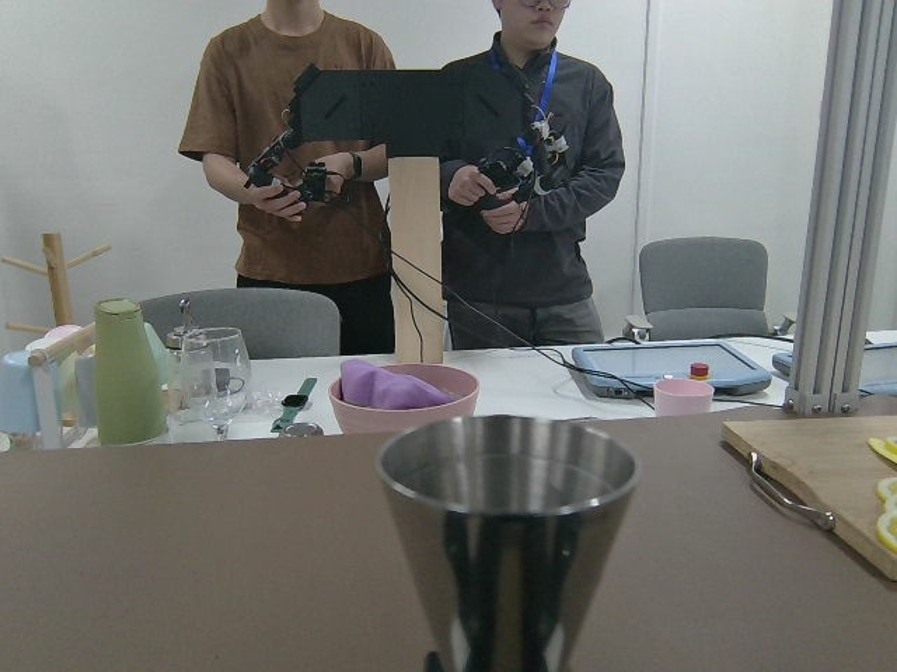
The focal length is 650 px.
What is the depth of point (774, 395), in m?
1.061
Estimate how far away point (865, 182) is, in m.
0.631
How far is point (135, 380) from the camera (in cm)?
69.7
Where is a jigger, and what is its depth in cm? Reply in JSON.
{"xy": [527, 524], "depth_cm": 16.0}
